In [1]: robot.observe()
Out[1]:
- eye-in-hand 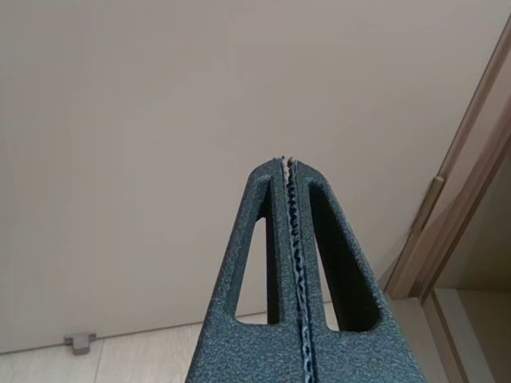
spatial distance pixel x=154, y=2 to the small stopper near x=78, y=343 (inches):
23
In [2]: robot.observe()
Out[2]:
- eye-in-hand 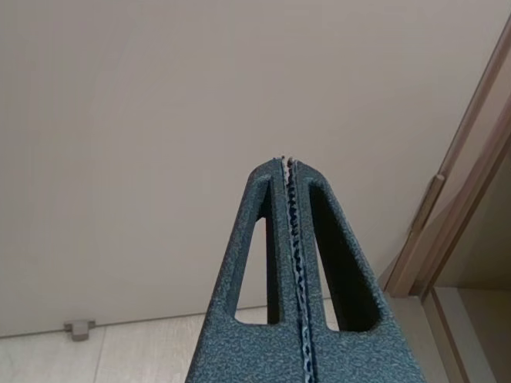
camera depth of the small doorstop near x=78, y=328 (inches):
32
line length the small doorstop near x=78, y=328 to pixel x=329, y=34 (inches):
24
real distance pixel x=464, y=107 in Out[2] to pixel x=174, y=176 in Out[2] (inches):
17
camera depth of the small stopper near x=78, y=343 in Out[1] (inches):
32
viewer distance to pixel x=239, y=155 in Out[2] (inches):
27
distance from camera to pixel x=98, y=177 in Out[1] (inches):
26
